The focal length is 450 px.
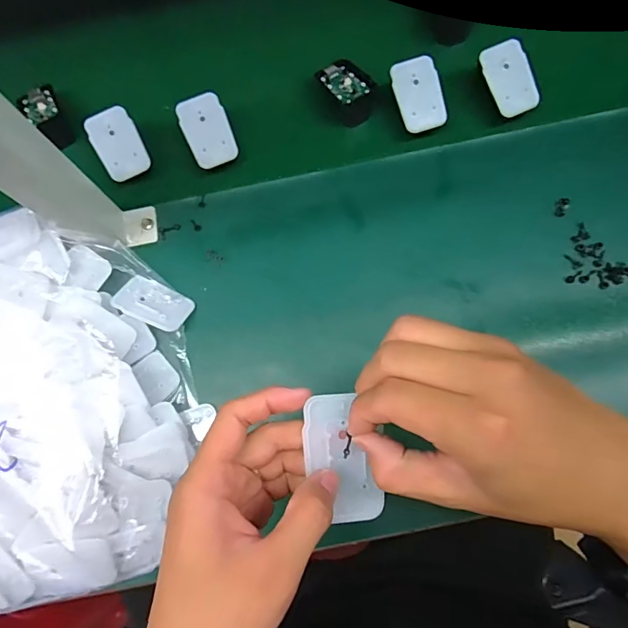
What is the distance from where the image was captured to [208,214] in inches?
17.98

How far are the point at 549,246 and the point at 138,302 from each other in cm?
39.4

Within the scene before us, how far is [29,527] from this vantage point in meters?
0.354

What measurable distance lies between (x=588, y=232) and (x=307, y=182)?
0.896 feet

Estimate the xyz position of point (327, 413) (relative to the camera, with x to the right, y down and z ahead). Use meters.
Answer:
(0.008, 0.055, 0.251)

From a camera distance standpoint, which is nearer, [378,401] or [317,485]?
[378,401]

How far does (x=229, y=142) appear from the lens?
0.460 meters

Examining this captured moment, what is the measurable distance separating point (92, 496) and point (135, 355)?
12.6 centimetres

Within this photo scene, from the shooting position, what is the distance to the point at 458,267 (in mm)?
430

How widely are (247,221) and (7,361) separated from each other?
0.794 feet

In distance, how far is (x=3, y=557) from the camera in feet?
1.161

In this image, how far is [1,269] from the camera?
39.6cm

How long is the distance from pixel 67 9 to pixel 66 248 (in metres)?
0.510

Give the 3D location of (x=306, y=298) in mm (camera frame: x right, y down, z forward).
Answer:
(-7, -15, 433)

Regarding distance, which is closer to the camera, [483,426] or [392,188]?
[483,426]

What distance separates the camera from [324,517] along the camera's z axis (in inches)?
8.50

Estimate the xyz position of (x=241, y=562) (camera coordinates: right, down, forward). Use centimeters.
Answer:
(-3.3, 11.2, 20.4)

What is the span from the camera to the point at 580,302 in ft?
1.366

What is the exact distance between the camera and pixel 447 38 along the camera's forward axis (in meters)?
0.499

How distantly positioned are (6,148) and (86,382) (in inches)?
7.18

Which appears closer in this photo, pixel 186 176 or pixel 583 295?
pixel 583 295

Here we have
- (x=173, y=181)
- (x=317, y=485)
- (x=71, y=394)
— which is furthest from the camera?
(x=173, y=181)

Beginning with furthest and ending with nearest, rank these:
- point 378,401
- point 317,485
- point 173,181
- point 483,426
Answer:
point 173,181
point 317,485
point 378,401
point 483,426
